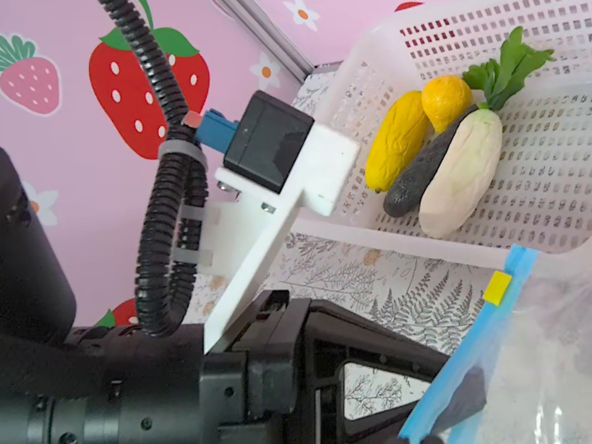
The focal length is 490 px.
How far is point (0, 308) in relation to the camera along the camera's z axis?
0.170 meters

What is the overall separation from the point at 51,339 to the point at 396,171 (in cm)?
39.1

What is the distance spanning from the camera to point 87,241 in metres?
0.771

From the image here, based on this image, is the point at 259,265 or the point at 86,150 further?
the point at 86,150

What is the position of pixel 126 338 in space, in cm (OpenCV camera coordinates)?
(-6.1, 4.1, 21.2)

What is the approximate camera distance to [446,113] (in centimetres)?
50.0

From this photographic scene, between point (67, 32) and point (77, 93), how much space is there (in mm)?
75

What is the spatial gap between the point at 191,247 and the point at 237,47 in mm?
721

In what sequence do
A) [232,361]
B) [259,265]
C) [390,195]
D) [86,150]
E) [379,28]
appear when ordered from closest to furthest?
[232,361] < [259,265] < [390,195] < [379,28] < [86,150]

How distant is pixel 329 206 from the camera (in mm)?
185

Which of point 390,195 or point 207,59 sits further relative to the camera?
point 207,59

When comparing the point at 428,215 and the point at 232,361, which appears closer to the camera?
the point at 232,361

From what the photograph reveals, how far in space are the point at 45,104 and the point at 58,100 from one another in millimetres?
15

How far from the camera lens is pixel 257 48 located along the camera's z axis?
882 mm

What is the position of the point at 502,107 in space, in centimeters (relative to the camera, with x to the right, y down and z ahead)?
(20.8, -10.9, 45.5)

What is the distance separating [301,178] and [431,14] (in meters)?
0.387

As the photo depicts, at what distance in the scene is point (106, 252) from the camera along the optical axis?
0.786m

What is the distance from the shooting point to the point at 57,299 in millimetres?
190

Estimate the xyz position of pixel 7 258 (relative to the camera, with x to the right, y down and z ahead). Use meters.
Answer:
(-0.081, 0.009, 0.168)

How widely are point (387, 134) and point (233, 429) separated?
40.9 cm

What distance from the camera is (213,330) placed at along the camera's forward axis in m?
0.183

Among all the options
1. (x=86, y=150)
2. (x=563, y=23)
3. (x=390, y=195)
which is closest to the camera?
(x=563, y=23)

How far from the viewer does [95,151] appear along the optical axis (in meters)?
0.761
